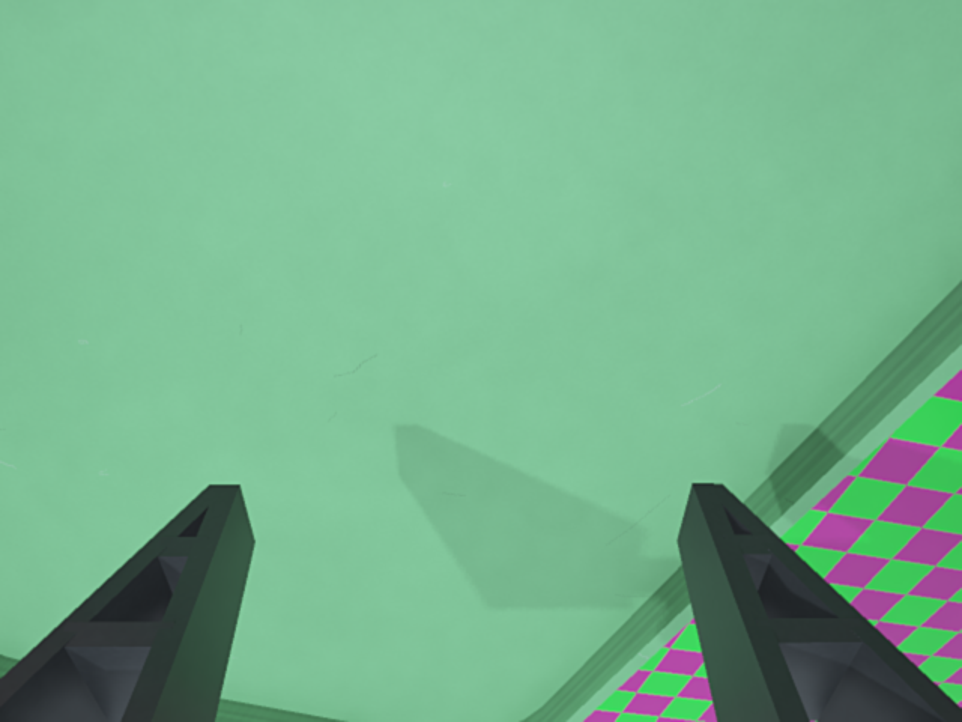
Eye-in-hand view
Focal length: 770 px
Is the spot at pixel (17, 495) still farther away than 0.07 m along the line the tool tip is pointing? Reply YES or NO. NO
The spot at pixel (78, 134) right of the gripper? Reply YES or NO. NO
does the gripper need to shift right to line up with the spot at pixel (17, 495)
Reply YES or NO. NO
Which side would I find the spot at pixel (217, 474) on relative to my fingers, left or right? left
Give the depth of the tray at (457, 313) relative to the camera. 0.134 m
